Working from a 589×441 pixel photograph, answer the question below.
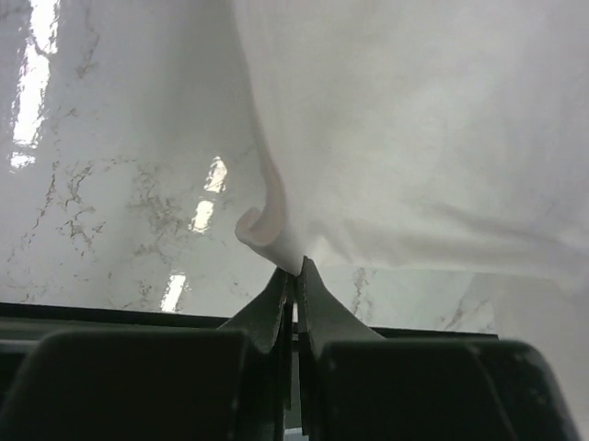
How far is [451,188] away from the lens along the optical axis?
28.5 cm

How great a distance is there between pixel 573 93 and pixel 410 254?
7.01 inches

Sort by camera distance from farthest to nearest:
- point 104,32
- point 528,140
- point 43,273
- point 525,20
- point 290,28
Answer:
point 528,140 > point 525,20 > point 43,273 > point 290,28 > point 104,32

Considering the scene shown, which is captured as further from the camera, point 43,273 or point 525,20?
point 525,20

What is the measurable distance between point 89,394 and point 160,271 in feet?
0.696

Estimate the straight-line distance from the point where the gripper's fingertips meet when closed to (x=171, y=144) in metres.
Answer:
0.098

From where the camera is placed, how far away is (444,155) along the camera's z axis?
26.5 cm

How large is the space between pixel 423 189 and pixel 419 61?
0.096m

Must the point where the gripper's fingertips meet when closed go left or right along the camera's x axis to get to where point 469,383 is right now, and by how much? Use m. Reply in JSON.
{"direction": "right", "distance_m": 0.016}

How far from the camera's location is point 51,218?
0.188 metres

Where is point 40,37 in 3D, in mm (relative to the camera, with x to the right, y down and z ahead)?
(-108, -77, 148)

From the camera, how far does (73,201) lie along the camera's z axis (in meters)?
0.187

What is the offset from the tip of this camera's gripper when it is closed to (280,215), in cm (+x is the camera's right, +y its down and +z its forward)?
(-1.1, -2.3, 8.7)

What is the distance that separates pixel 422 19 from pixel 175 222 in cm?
18.6

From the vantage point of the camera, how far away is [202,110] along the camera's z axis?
0.187 m

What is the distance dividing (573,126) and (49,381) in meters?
0.380

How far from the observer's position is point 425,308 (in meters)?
0.366

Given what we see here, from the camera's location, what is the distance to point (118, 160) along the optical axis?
0.606 feet

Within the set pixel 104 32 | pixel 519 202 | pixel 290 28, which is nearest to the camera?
pixel 104 32

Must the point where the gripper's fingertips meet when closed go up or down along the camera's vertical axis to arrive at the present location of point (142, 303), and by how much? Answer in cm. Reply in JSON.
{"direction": "down", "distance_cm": 3.5}

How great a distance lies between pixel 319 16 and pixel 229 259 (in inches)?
6.11

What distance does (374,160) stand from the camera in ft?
0.799

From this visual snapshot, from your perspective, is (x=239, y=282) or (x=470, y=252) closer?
(x=239, y=282)

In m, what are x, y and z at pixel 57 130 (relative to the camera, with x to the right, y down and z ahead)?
(-0.114, -0.043, 0.168)

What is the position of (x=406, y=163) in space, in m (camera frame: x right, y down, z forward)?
(0.076, -0.041, 0.255)

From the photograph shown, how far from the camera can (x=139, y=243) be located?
21.4cm
